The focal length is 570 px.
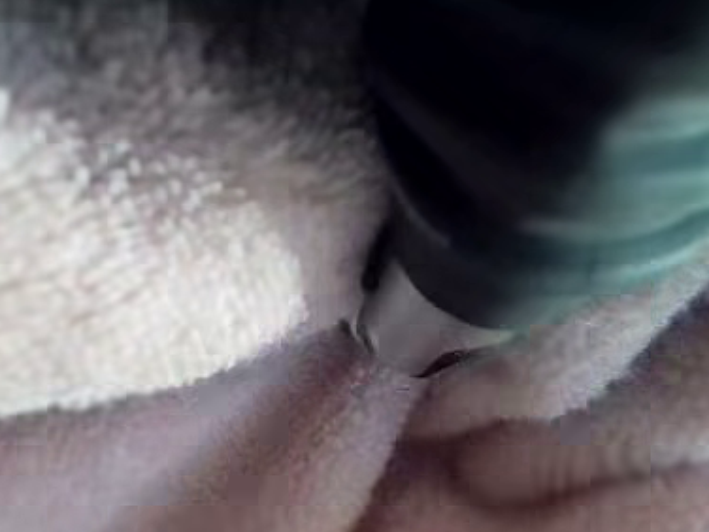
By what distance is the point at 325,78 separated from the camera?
7.6 centimetres

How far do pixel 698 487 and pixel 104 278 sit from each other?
3.25 inches

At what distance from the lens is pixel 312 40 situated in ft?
0.24

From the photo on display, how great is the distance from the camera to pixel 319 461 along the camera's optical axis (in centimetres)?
9.0

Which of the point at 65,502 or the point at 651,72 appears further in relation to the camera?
the point at 65,502

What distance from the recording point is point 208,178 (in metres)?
0.07

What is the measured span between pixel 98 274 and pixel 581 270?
0.06 m

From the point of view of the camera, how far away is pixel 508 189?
7.0 cm

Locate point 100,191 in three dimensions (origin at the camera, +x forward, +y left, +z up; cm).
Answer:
(6.9, 3.2, 0.9)

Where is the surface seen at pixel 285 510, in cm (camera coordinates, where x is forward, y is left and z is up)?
(9.1, 1.1, -3.8)

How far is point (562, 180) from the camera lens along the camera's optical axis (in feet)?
0.22

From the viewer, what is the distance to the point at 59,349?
7.3 centimetres

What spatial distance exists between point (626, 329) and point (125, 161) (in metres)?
0.07

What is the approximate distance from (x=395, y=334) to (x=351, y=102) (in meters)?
0.03

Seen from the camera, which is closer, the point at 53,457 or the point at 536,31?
the point at 536,31

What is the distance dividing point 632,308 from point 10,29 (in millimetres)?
85

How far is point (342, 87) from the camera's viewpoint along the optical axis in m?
0.08

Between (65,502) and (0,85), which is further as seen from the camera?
(65,502)

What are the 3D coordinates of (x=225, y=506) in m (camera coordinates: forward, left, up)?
(0.092, 0.021, -0.039)

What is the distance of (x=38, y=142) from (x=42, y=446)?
0.05 meters

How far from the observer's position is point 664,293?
7.8cm
